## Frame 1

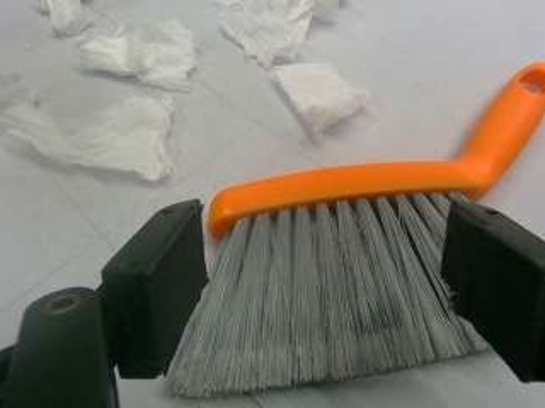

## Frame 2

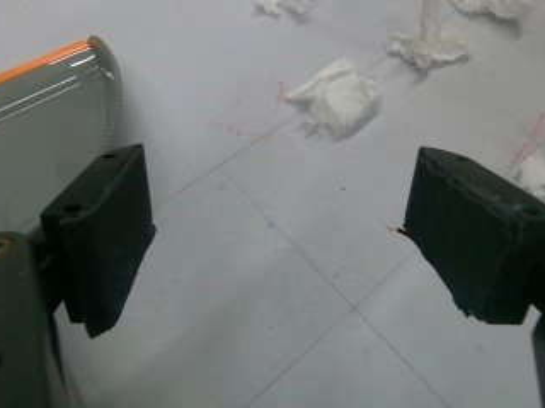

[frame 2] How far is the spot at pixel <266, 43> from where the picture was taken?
roughly 23.0 cm
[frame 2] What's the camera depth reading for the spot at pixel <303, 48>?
roughly 22.8 cm
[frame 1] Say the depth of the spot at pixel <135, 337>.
roughly 7.0 cm
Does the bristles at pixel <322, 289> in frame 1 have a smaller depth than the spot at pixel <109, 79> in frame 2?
yes
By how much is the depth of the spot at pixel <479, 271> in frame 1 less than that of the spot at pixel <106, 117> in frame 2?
11.3 cm
